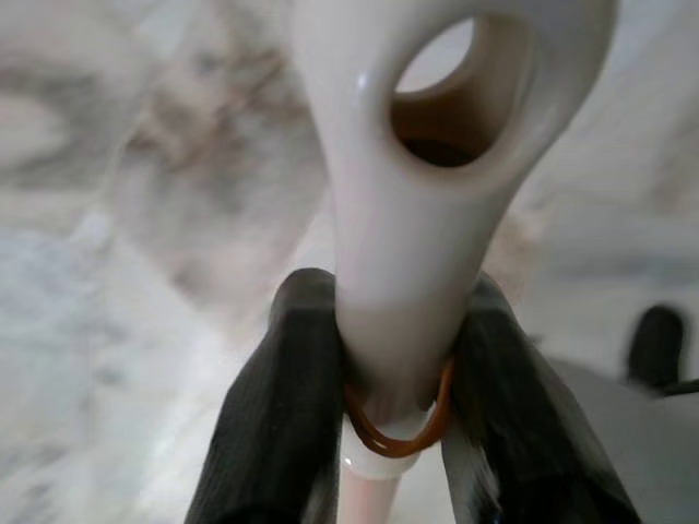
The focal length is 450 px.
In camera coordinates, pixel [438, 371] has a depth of 73 mm.
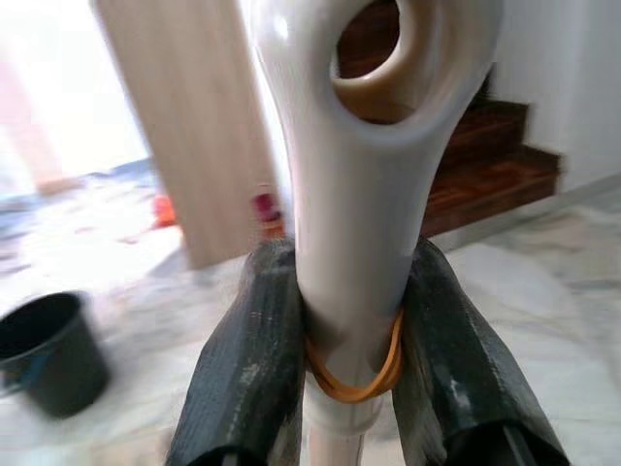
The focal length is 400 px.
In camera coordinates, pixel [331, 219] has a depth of 61 mm.
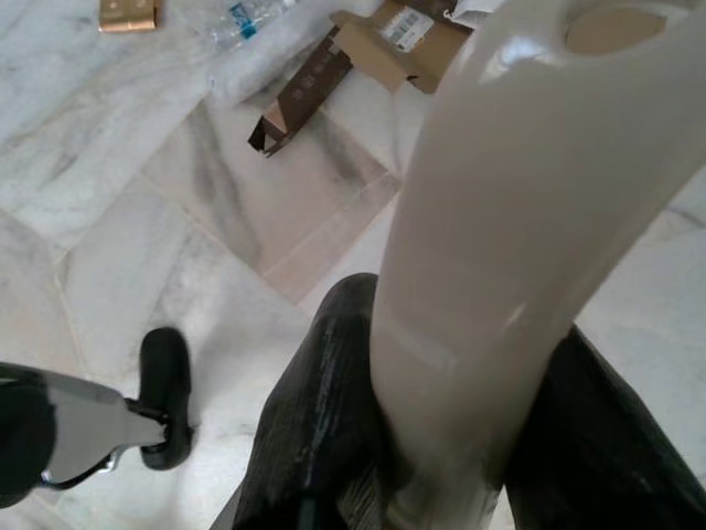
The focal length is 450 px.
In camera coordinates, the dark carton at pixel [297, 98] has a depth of 656 mm.
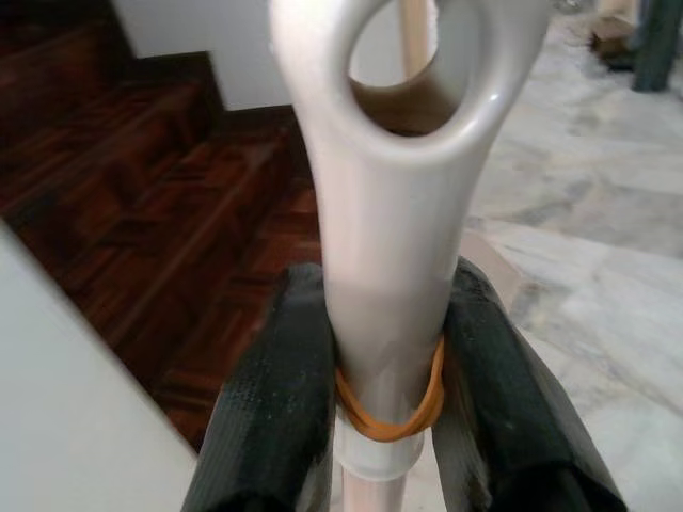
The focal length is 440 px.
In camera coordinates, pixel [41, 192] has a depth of 902 mm.
